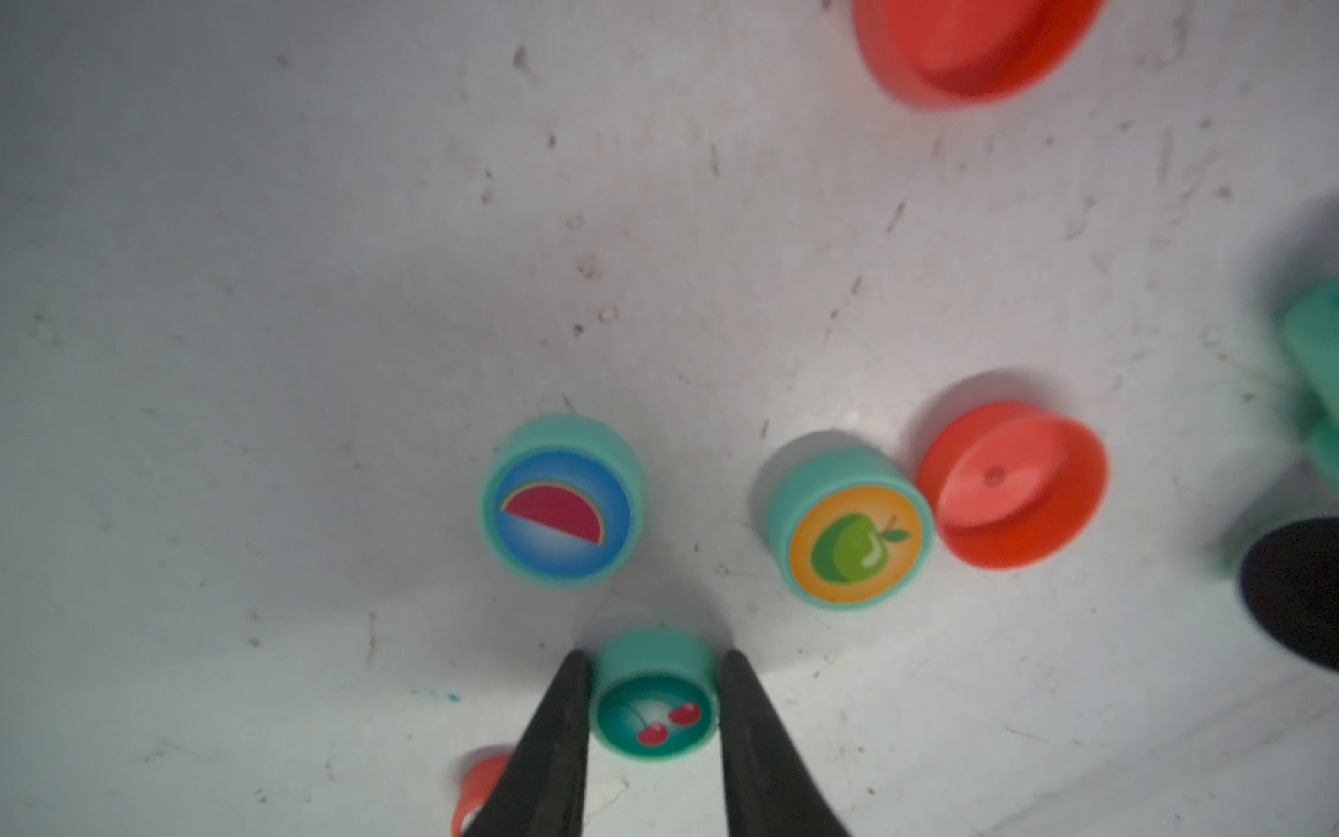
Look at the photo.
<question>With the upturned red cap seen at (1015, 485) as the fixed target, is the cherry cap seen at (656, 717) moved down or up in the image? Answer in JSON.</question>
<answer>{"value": "up"}</answer>
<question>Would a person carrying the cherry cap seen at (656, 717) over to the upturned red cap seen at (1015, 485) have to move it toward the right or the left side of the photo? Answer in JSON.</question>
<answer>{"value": "right"}</answer>
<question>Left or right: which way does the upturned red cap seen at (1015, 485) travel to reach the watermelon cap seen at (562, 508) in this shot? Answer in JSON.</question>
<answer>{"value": "left"}</answer>
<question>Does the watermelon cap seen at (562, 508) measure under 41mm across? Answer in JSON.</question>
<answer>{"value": true}</answer>
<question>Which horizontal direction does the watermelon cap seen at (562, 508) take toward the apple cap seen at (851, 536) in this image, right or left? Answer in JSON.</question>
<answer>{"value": "right"}</answer>
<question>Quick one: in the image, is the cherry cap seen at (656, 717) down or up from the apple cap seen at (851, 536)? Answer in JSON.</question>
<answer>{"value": "down"}</answer>
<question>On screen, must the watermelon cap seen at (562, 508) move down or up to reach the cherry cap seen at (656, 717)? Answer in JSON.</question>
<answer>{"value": "down"}</answer>
